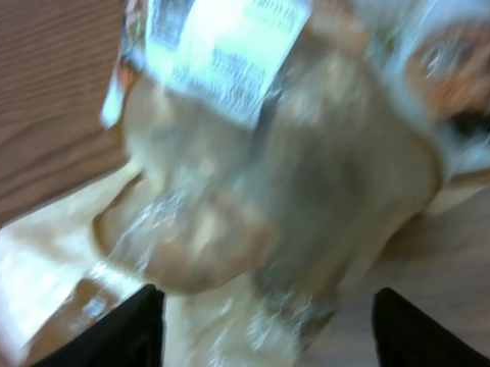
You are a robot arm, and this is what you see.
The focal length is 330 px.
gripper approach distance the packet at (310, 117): 6.0 cm
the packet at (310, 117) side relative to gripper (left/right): right
